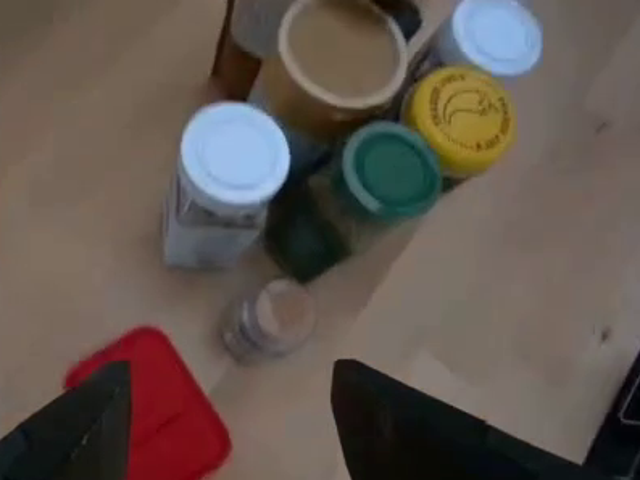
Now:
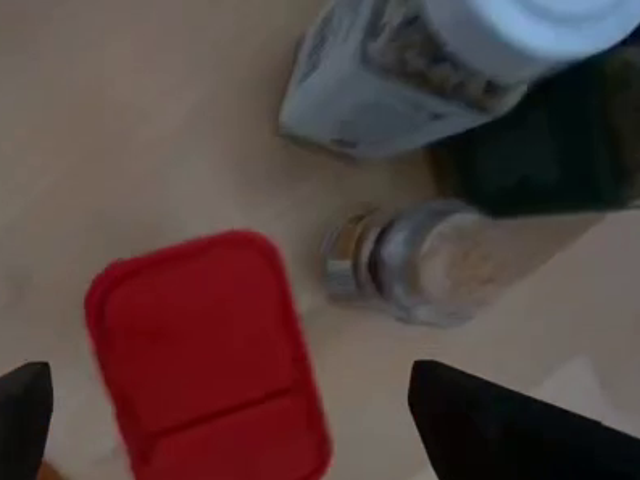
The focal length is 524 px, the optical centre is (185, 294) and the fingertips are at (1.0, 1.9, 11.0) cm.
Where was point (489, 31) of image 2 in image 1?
[217, 201]
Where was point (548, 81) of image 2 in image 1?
[279, 203]
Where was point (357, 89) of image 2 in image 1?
[189, 236]
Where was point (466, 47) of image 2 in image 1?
[215, 208]
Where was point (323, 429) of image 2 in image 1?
[222, 427]
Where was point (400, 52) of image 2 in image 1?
[194, 215]
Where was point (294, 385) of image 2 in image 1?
[187, 408]
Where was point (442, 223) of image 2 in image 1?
[263, 291]
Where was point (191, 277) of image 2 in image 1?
[118, 357]
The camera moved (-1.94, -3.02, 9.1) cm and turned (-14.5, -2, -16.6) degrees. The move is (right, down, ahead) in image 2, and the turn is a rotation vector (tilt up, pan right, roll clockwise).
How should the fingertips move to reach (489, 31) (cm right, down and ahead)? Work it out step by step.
In image 1: (217, 201)
Lens distortion: small
With the camera's turn undone = (217, 201) rotated by (14.5, 2, 16.6) degrees = (286, 73)
Shift in x = 286 - 489 = -203 px
Pixels from centre = 286 - 185 = 101 px
Depth = (focal length * move right - pixels from centre * move ahead) / shift = (524 * (-1.94) - 101 * 9.1) / (-203) = (-1016.56 - 919.1) / (-203) = -1935.66 / (-203) = 9.5 cm
Right of the camera = (x - centre x) * depth / focal length = (489 - 185) * 9.5 / 524 = 5.5 cm
Down from the camera = (y - centre y) * depth / focal length = (31 - 294) * 9.5 / 524 = -4.8 cm
Offset = (right, down, depth) - fingertips = (5.5, -4.8, 9.5) - (1.0, 1.9, 11.0) = (4.5, -6.7, -1.5) cm
If I closed now, would that point be between the fingertips? no
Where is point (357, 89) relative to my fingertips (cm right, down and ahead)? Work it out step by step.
In image 1: (189, 236)
Lens distortion: small
With the camera's turn undone = (189, 236) rotated by (14.5, 2, 16.6) degrees = (245, 103)
Shift in x = 245 - 357 = -112 px
Pixels from centre = 245 - 185 = 60 px
Depth = (focal length * move right - pixels from centre * move ahead) / shift = (524 * (-1.94) - 60 * 9.1) / (-112) = (-1016.56 - 546) / (-112) = -1562.56 / (-112) = 14.0 cm
Right of the camera = (x - centre x) * depth / focal length = (357 - 185) * 14.0 / 524 = 4.6 cm
Down from the camera = (y - centre y) * depth / focal length = (89 - 294) * 14.0 / 524 = -5.5 cm
Offset = (right, down, depth) - fingertips = (4.6, -5.5, 14.0) - (1.0, 1.9, 11.0) = (3.6, -7.4, 3.0) cm
If I closed now, would that point be between the fingertips? no
